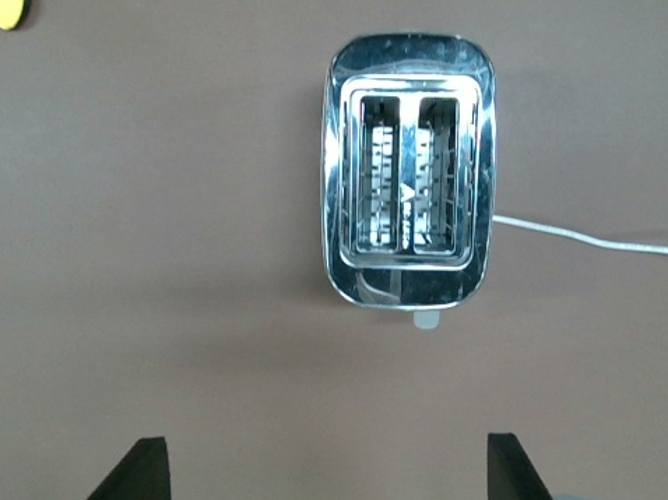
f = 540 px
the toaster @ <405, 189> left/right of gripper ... Right
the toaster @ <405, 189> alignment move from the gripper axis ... Right: 5 cm, up: 7 cm
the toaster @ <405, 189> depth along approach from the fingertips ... 33 cm
